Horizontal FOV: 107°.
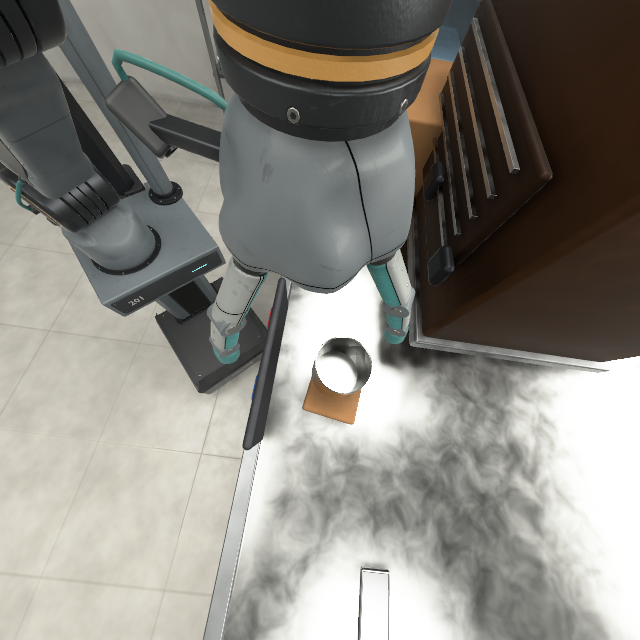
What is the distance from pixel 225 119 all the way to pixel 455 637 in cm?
83.2

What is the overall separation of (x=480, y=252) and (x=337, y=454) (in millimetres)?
527

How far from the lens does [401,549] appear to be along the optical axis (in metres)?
0.499

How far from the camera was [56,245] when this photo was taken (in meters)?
1.671

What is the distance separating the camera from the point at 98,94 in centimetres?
44.9

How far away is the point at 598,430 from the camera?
2.052ft

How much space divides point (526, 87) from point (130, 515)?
2020 millimetres

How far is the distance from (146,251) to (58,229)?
192.7 centimetres

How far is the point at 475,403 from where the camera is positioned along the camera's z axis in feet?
2.047

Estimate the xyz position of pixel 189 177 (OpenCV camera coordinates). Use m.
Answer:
(-1.109, -1.211, 2.008)

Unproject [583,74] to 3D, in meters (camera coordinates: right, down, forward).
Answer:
(0.338, -0.315, 0.303)

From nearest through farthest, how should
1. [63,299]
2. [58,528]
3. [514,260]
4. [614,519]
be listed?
1. [514,260]
2. [614,519]
3. [58,528]
4. [63,299]

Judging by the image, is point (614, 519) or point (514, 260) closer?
point (514, 260)

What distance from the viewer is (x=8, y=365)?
4.484 feet

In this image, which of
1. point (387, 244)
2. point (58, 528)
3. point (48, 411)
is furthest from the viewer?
point (48, 411)

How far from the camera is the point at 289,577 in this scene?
18.42 inches

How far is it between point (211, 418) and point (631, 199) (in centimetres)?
161.1

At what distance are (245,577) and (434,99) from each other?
1236 mm

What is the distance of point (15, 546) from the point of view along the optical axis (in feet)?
3.589

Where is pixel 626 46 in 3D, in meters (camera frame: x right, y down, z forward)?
(0.337, -0.301, 0.260)

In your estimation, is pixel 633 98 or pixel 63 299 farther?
pixel 63 299

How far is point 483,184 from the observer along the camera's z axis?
0.432m

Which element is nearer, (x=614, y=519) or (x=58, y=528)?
(x=614, y=519)
